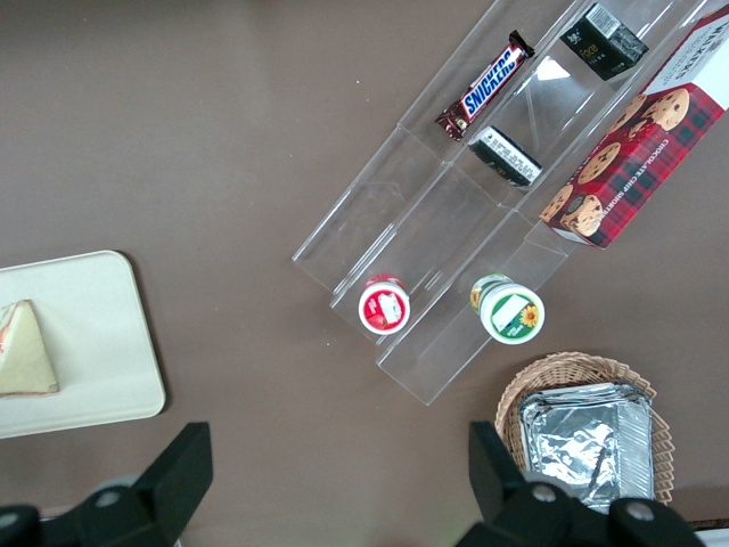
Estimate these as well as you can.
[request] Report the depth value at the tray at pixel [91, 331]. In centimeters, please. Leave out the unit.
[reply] 66.8
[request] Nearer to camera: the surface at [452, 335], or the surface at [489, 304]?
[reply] surface at [489, 304]
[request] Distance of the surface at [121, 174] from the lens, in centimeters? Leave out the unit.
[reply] 62.1
